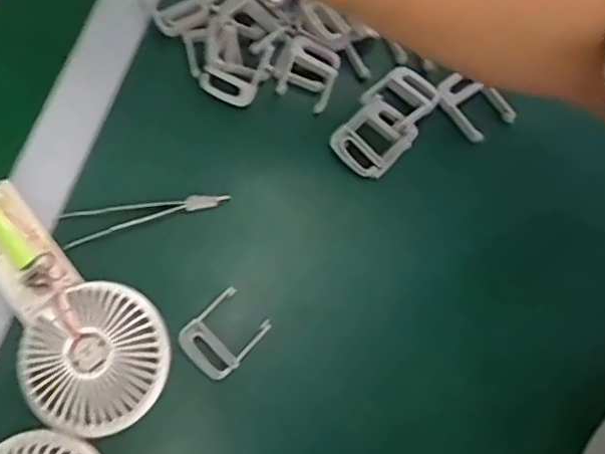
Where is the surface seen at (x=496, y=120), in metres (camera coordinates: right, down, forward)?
(0.140, -0.080, 0.489)

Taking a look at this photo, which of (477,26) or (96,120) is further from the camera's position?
(96,120)

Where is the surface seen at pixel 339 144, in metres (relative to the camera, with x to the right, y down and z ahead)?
(0.025, -0.058, 0.451)

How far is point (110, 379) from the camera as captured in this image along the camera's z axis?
0.365 meters

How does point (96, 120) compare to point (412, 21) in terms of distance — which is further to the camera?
point (96, 120)

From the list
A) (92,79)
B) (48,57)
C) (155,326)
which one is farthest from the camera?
(48,57)

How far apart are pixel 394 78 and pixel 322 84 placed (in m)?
0.054

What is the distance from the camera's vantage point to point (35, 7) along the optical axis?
67.2 centimetres

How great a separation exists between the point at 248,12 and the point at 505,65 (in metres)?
0.185

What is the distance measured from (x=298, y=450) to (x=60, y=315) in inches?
11.81

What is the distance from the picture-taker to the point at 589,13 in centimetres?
33.6

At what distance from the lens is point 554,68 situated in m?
0.367

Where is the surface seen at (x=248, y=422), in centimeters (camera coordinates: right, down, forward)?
(-5.0, 17.1, 59.1)

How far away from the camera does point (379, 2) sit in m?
0.342

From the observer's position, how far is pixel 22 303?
0.381 m

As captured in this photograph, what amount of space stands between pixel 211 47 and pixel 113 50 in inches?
2.78

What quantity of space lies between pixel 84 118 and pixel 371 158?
0.203 metres

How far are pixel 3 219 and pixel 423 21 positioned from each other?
0.909 ft

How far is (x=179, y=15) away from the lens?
17.65 inches

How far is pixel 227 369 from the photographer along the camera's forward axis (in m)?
0.405

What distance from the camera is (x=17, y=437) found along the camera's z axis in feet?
1.222

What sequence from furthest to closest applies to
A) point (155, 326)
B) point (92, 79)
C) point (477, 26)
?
point (92, 79) → point (155, 326) → point (477, 26)

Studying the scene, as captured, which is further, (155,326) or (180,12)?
(180,12)
